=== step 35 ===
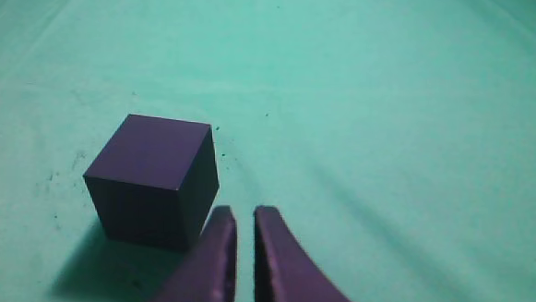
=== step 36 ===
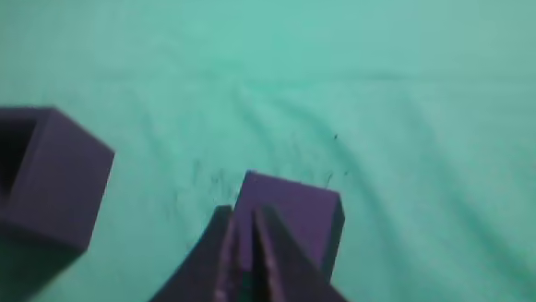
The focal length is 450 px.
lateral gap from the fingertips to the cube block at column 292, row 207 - 30 millimeters right.
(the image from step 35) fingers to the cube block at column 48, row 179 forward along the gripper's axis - 171 millimeters.
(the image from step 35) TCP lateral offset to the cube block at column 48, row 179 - 130 millimeters left.
